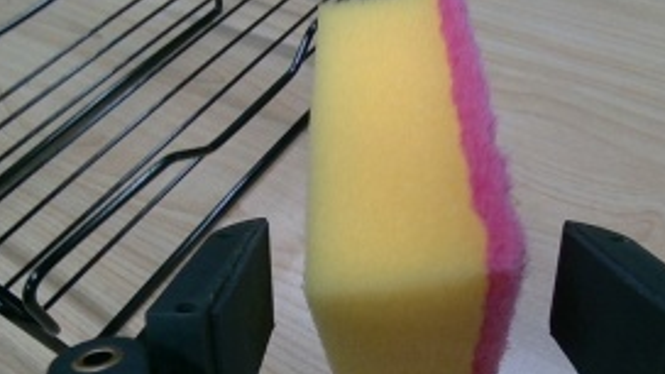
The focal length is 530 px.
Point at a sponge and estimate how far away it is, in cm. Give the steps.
Location: (404, 216)
Edge pixels: (306, 229), (521, 229)
Size in pixels = 521 - 306 = 215 px
Physical size: about 2.9 cm
Distance from the camera = focal length * physical size / size in pixels = 530 * 2.9 / 215 = 7.1 cm
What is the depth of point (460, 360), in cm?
8.6
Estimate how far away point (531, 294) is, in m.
0.186
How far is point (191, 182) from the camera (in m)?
0.234
